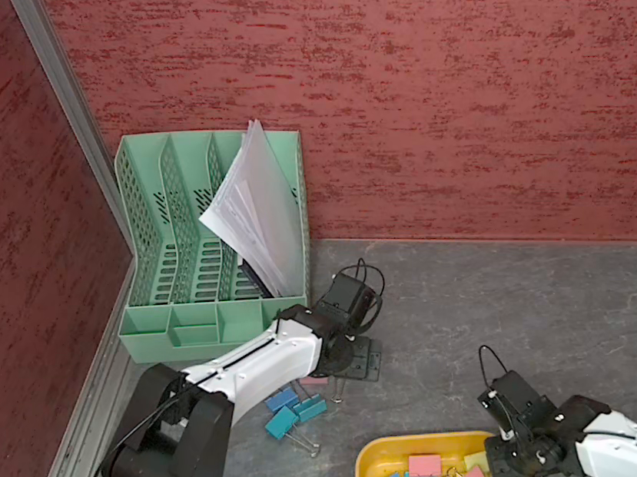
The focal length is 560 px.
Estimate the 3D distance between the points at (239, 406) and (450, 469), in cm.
45.1
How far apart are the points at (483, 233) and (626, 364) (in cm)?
41.4
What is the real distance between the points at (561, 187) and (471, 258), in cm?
23.6
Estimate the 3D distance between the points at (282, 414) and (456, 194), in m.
0.57
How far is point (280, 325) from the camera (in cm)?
66.1
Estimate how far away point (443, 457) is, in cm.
91.2
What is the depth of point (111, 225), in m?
1.18
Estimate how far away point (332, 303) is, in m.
0.75
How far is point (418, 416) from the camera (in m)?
0.97
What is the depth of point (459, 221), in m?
1.23
